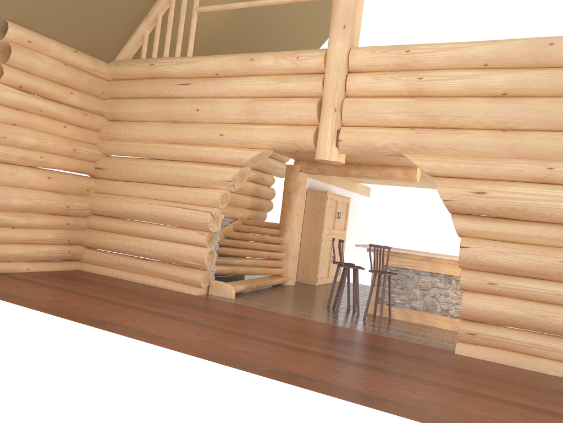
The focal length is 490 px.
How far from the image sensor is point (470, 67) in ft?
23.6

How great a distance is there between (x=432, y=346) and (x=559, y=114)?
3.61 metres

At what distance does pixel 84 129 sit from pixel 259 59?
13.2 ft

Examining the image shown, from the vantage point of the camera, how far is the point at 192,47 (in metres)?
9.64

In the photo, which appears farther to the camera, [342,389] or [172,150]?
[172,150]

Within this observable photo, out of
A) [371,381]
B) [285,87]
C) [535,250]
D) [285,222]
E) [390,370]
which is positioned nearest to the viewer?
[371,381]

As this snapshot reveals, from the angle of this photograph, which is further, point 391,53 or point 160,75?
point 160,75

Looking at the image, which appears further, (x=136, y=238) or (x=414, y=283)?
(x=136, y=238)

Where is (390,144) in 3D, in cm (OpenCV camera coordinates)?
(167, -103, 749)

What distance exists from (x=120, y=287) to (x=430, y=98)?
615 cm

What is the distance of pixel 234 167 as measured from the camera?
8.91m

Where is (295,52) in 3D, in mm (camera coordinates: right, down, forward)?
(243, -2753, 8434)

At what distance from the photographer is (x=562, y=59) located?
6.60 m

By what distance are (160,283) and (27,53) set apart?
4.75 metres

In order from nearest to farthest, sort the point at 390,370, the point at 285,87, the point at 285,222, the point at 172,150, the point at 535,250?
the point at 390,370
the point at 535,250
the point at 285,87
the point at 172,150
the point at 285,222

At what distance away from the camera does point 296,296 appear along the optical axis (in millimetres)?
10226

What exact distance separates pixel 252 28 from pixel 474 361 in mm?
9472

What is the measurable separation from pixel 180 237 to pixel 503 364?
576 cm

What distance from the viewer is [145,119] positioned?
9.90m

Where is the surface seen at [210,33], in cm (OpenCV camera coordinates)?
(-169, -422, 1159)

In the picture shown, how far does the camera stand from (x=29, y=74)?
347 inches

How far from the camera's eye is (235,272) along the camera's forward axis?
10.1 m

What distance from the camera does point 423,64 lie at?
744 cm
